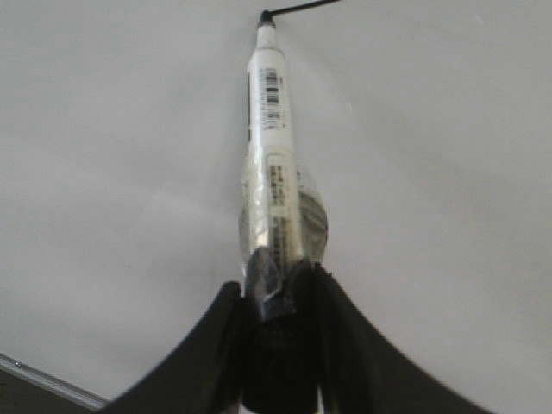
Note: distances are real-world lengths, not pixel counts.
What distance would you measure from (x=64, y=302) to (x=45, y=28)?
0.170m

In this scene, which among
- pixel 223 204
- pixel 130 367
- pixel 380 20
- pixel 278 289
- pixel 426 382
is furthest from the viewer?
pixel 130 367

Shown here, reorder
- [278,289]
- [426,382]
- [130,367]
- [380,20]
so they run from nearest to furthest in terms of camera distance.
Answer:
1. [426,382]
2. [278,289]
3. [380,20]
4. [130,367]

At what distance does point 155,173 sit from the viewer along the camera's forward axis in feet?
0.691

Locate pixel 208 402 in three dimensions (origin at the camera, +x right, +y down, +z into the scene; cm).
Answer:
(-1.0, 3.0, 6.3)

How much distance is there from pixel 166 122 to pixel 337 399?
15.8 cm

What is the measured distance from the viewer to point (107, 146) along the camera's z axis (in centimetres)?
21.1

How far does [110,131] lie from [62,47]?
42 millimetres

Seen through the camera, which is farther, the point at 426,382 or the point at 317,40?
the point at 317,40

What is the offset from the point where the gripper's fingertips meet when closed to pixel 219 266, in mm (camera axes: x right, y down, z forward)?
(-32, 5, 109)

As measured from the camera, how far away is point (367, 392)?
0.065m

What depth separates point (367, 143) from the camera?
0.574ft

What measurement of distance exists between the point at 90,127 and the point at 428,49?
6.14 inches

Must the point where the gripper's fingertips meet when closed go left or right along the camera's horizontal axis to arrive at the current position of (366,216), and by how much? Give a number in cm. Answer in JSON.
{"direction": "right", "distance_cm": 3.8}

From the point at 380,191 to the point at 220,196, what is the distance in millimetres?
76

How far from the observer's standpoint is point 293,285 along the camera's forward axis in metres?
0.109

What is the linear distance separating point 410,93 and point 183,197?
116 mm

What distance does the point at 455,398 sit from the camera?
0.073 m

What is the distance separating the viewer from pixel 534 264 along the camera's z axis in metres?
0.178

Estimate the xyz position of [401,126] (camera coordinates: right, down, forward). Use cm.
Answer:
(5.1, -2.8, 16.8)

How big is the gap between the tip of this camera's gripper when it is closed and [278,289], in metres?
0.014

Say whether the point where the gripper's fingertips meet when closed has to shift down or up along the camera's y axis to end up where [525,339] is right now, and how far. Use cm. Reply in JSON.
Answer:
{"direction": "down", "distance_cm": 3.3}

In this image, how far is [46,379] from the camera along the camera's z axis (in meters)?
0.325

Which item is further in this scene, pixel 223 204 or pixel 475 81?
pixel 223 204

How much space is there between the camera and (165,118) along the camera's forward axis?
195 mm

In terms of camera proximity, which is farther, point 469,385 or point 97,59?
point 469,385

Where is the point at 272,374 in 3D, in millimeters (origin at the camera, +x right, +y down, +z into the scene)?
(0, 33, 81)
